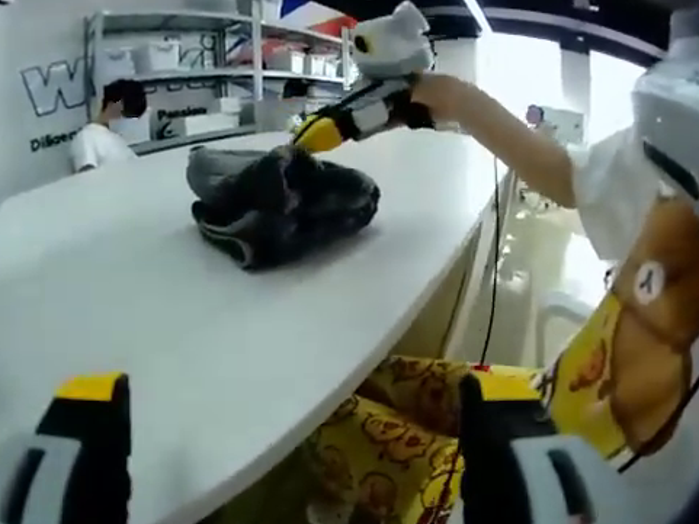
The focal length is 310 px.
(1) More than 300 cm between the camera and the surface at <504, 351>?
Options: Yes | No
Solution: No
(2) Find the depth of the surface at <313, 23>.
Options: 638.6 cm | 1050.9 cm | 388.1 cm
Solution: 388.1 cm
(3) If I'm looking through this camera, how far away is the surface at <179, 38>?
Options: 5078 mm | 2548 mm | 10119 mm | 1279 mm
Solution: 2548 mm
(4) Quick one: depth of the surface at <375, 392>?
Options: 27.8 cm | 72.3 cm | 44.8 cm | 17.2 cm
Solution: 44.8 cm
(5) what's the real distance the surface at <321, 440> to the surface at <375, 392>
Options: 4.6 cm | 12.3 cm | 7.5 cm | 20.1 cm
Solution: 12.3 cm
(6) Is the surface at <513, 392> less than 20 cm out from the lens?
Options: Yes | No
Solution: Yes
